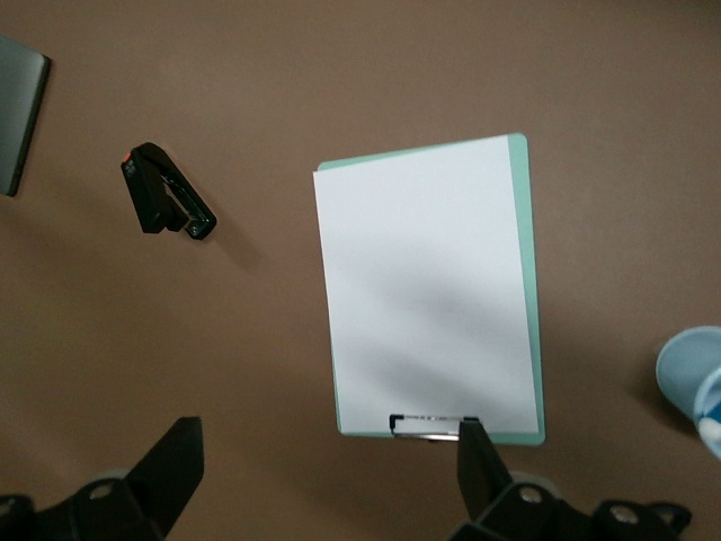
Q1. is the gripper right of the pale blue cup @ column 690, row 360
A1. no

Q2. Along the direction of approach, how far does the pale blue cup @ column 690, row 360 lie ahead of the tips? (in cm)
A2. 17.4 cm

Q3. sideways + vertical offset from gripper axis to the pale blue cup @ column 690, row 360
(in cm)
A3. right by 27.2 cm; down by 3.0 cm

